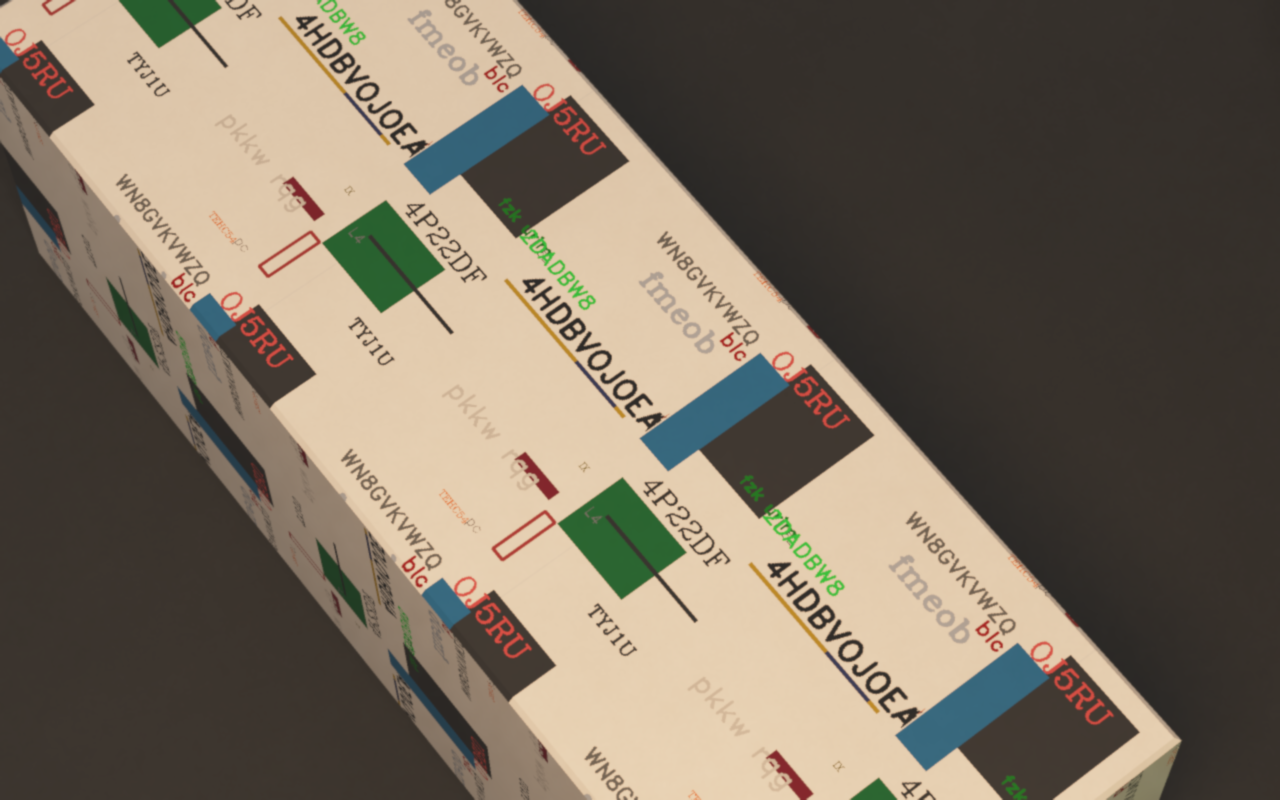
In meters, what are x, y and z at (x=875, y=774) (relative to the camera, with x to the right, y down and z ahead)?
(0.032, 0.052, 0.482)

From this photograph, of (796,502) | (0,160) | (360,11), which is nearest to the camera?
(796,502)

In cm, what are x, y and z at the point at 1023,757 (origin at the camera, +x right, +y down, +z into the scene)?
(5.3, 4.9, 48.3)

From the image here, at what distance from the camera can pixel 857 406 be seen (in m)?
0.506

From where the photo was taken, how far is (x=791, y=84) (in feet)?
2.020

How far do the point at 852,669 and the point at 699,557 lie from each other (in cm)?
2.7

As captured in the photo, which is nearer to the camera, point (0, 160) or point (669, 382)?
point (669, 382)

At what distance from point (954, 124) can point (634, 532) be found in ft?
0.471

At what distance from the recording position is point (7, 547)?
22.77 inches

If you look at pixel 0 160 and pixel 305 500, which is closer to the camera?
pixel 305 500

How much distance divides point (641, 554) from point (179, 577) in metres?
0.110

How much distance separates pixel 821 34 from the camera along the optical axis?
620mm

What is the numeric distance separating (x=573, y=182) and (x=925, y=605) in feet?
0.279

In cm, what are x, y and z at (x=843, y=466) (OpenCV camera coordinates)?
(2.9, 1.0, 50.2)

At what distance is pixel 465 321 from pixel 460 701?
0.056 m

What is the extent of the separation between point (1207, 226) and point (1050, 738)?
0.147 meters

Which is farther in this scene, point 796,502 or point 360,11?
point 360,11

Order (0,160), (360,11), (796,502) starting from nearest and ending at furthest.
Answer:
(796,502) → (360,11) → (0,160)

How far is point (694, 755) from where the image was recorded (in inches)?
19.03

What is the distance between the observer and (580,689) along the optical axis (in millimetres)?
488

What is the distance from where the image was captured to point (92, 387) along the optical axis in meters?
0.591

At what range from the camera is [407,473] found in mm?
502

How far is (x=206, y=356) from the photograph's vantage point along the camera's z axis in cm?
52.6
